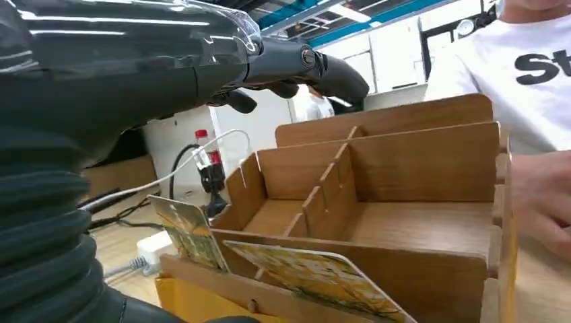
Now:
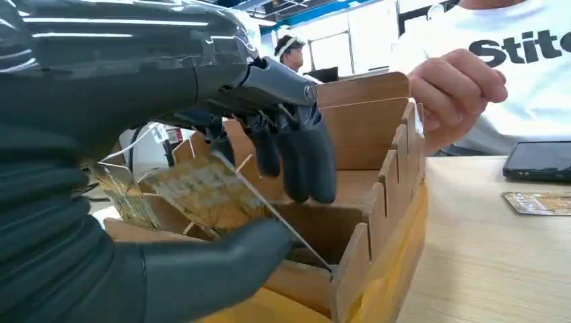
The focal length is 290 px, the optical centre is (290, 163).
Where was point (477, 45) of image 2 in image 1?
[524, 59]
